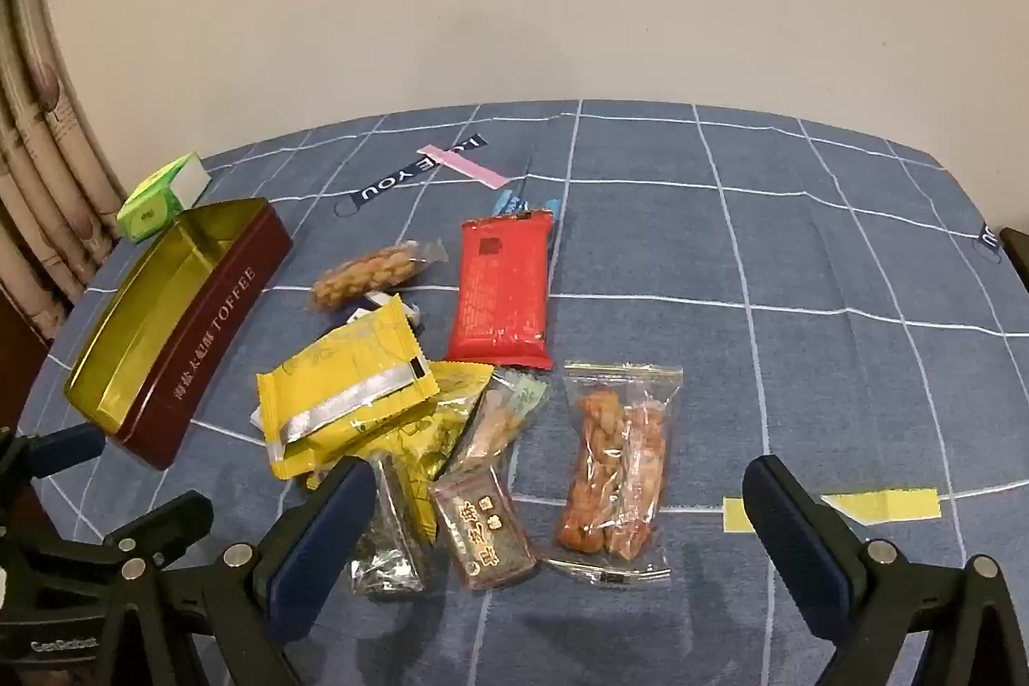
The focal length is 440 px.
To grasp the red packet near x=502, y=296, what opening width is needed? Round it. Tell me briefly. -> About 2 inches.
Okay, the yellow packet near x=347, y=383 versus the small brown sweet near x=484, y=524: which one's closer to the camera? Answer in a sentence. -> Pretty sure it's the small brown sweet.
Give me the range from the camera to the dark red toffee tin near x=205, y=325. Round it. Tell me briefly. -> Depth: 9 inches.
From this vantage point, how far off is the red packet near x=502, y=296? Round it. Tell me briefly. -> About 10 inches from the camera.
